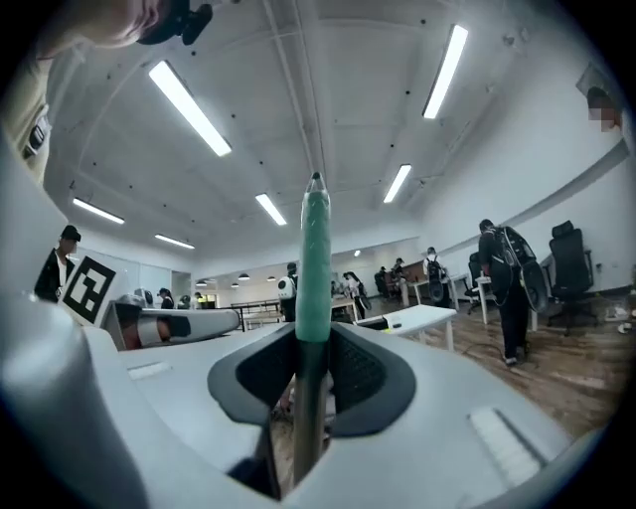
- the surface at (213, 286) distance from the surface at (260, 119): 5.49m
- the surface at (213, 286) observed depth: 4.94m
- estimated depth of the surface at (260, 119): 1.81m
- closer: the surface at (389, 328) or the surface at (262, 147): the surface at (389, 328)
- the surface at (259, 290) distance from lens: 4.83m
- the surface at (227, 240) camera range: 4.78m
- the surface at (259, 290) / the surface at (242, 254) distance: 1.33m
